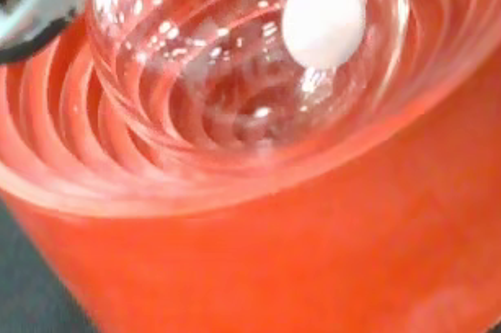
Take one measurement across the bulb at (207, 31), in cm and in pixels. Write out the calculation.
Physical size ~ 4.6 cm
Endpoints: (88, 31), (403, 31)
Size in pixels = 403 - 88 = 315 px
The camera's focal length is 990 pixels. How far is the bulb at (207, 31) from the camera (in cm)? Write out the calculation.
Depth = focal length * physical size / size in pixels = 990 * 4.6 / 315 = 14.5 cm
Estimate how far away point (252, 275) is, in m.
0.13
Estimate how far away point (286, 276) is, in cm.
13.3
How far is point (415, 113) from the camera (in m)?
0.12
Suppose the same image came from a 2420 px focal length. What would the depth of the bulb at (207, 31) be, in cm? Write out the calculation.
Depth = focal length * physical size / size in pixels = 2420 * 4.6 / 315 = 35.3 cm
